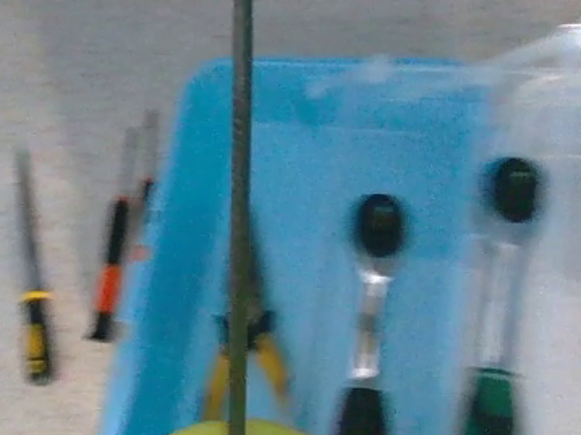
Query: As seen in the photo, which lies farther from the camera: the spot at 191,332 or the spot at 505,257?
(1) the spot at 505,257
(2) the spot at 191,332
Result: (2)
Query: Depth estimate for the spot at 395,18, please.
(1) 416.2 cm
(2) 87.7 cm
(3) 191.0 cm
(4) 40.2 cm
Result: (4)
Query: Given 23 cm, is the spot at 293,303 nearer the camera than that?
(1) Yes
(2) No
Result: (2)
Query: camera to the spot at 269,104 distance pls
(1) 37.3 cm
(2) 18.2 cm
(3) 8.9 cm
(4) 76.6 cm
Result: (1)
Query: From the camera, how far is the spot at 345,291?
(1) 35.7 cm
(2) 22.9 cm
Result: (1)
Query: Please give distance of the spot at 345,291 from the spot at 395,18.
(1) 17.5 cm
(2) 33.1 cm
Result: (1)
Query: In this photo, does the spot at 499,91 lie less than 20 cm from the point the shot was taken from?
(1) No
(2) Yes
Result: (1)
